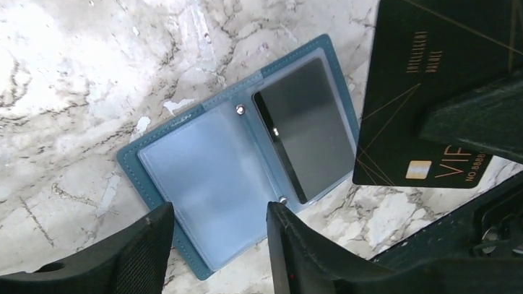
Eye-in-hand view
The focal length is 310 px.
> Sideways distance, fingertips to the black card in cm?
Right: 8.1 centimeters.
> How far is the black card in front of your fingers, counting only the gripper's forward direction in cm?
1.7 centimeters.
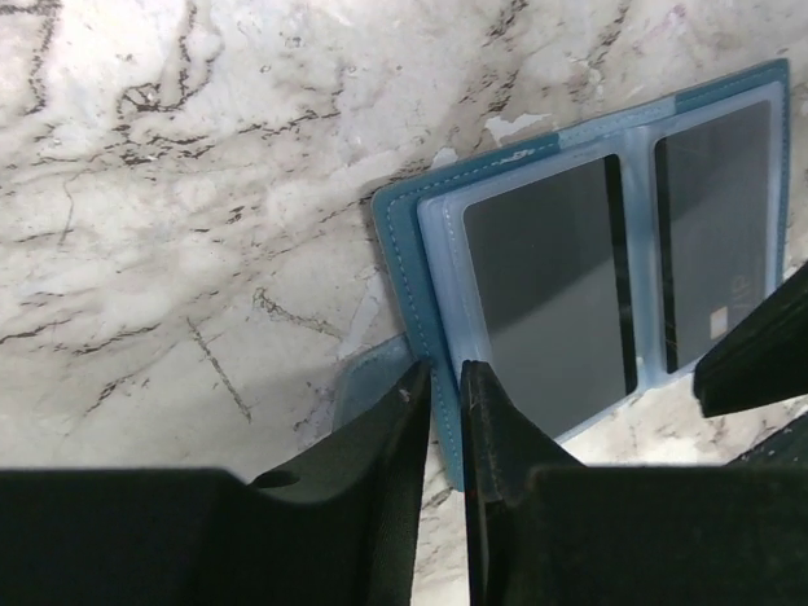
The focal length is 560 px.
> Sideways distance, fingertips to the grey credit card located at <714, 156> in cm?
Right: 8.7 centimeters.
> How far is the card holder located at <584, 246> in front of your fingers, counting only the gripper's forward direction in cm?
4.0 centimeters.
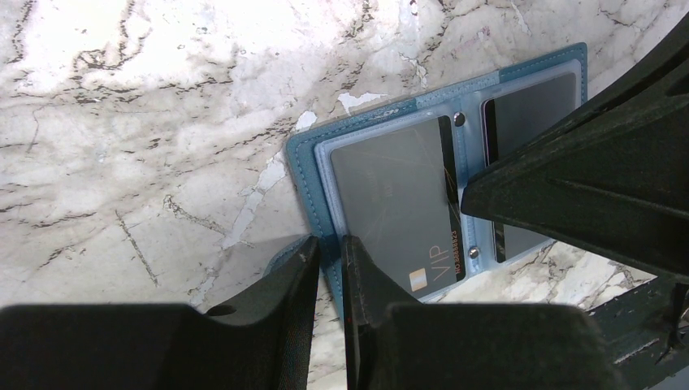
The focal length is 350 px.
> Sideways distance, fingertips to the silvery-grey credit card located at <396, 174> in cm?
Right: 2.9 centimeters.
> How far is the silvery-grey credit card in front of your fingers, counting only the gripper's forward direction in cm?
2.6 centimeters.
